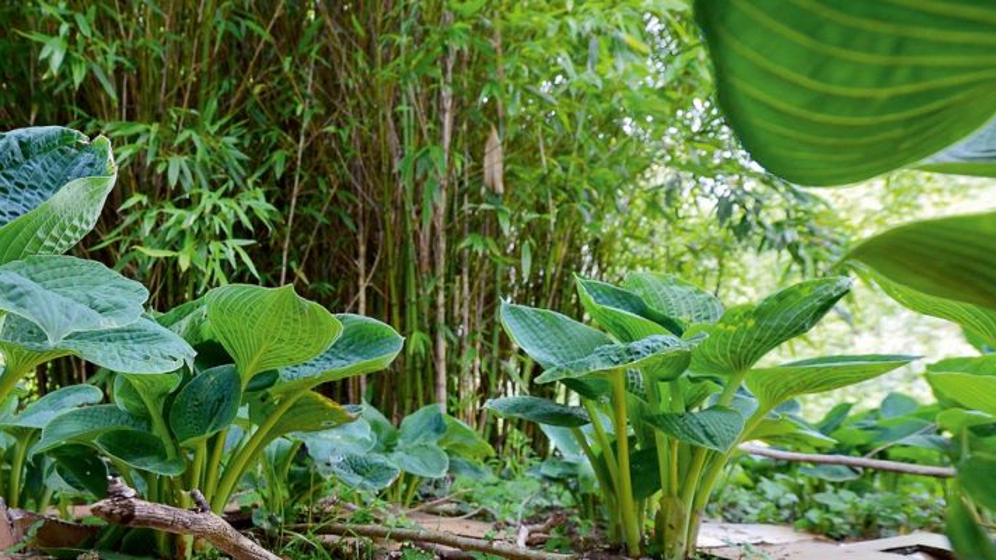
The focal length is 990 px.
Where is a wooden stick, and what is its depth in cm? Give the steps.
Pixel: (849, 461)
Edges: (740, 450), (953, 472)
Size in the image = sqrt((953 - 740)**2 + (472 - 450)**2) = 214 px
Actual size ~ 38.2 cm
Depth = focal length * actual size / size in the image = 990 * 38.2 / 214 = 176.7 cm
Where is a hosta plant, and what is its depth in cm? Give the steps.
Pixel: (398, 452)
Edges: (287, 458), (493, 448)
Size in the image = sqrt((493 - 287)**2 + (458 - 448)**2) = 206 px
Actual size ~ 35.7 cm
Depth = focal length * actual size / size in the image = 990 * 35.7 / 206 = 171.6 cm
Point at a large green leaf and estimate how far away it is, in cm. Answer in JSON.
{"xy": [27, 286], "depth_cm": 86.7}
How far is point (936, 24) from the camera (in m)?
0.564
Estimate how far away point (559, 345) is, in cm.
140.7
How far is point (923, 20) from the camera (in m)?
0.564
